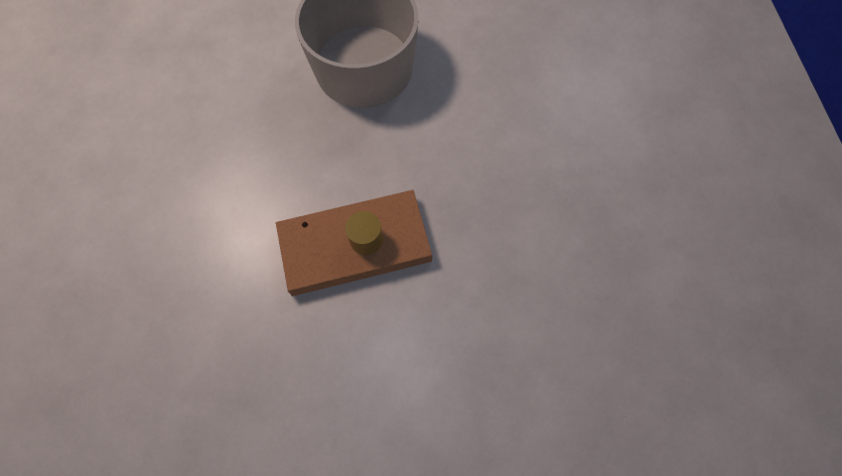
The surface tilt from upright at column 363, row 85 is 5 deg.
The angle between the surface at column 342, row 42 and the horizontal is 0 deg.
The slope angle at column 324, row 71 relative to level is 85 deg.
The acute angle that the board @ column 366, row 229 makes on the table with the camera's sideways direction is 15 deg.
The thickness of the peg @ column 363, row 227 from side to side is 1.2 inches.
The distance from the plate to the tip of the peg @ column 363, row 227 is 1.1 inches.
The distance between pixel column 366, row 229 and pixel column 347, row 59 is 8.9 inches.
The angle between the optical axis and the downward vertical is 21 deg.
